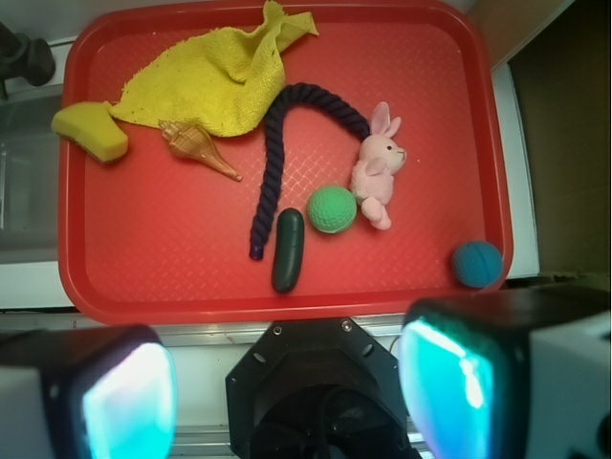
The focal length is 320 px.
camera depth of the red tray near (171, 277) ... 28.0 cm.
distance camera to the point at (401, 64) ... 29.6 cm.
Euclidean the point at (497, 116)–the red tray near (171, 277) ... 34.6 cm.
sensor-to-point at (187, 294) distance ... 27.9 cm.
